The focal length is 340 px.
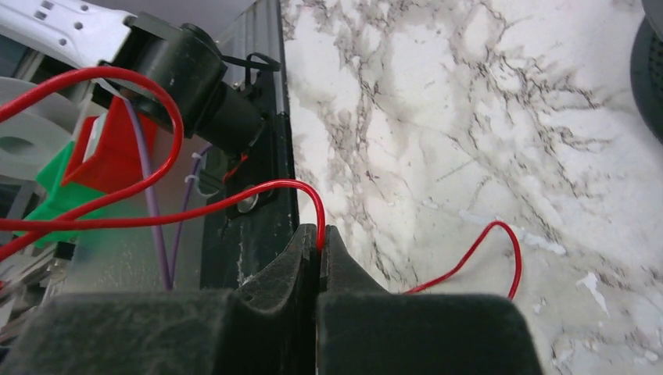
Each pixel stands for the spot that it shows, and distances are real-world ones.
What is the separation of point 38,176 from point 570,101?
81.1 cm

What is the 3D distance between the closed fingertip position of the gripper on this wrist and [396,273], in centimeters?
9.7

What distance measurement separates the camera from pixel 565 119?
20.0 centimetres

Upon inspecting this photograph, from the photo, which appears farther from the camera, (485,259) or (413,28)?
(413,28)

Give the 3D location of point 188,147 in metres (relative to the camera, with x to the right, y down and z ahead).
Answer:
(-0.207, -0.061, 0.484)

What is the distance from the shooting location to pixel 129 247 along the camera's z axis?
47.5 centimetres

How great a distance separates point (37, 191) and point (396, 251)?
2034 millimetres

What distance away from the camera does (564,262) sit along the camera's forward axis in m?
0.173

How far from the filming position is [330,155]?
30.8 cm

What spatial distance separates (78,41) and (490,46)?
1.060 ft

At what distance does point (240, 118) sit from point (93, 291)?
368 millimetres

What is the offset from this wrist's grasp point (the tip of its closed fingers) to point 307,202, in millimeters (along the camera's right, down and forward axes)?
(-18, -7, 154)

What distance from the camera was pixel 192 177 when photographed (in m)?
0.435

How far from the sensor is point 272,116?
378 millimetres

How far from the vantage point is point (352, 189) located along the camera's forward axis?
0.277m

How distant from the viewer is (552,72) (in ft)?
0.708

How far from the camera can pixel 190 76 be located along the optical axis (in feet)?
0.935

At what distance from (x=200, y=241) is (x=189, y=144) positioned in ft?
0.579

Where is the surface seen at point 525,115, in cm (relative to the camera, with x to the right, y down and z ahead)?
(12.3, -4.8, 21.5)

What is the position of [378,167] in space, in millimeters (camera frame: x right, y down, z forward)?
(36, -17, 270)

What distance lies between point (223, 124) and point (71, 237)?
1.570ft

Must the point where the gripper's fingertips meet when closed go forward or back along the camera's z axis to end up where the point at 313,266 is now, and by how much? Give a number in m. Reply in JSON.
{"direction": "back", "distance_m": 0.053}

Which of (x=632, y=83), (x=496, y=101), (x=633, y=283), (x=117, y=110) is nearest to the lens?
(x=633, y=283)

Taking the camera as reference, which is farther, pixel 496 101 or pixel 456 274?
pixel 496 101

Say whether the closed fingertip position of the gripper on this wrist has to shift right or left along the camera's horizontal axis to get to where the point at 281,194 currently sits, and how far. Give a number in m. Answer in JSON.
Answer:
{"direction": "left", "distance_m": 0.044}

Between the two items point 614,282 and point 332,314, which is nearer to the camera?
point 332,314

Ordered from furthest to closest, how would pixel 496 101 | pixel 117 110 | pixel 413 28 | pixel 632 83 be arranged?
pixel 117 110
pixel 413 28
pixel 496 101
pixel 632 83
